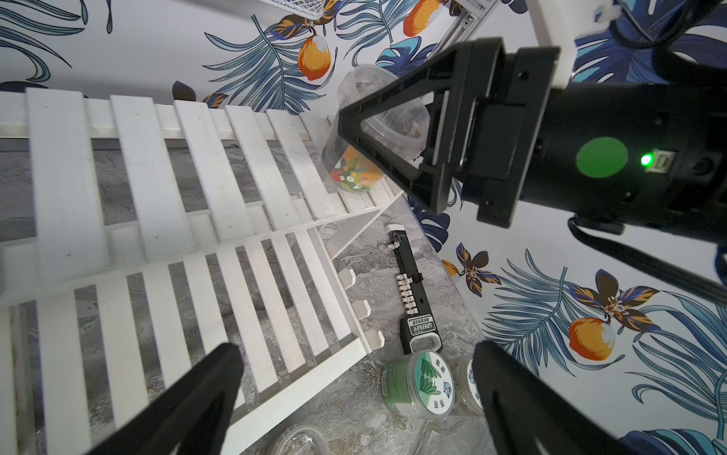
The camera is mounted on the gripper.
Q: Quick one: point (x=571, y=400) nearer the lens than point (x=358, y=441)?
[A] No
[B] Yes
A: A
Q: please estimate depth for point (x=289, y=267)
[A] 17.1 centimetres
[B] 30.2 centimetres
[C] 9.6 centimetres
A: B
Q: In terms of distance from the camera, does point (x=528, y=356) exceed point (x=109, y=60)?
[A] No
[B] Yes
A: B
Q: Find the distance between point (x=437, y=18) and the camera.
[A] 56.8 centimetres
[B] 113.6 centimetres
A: A
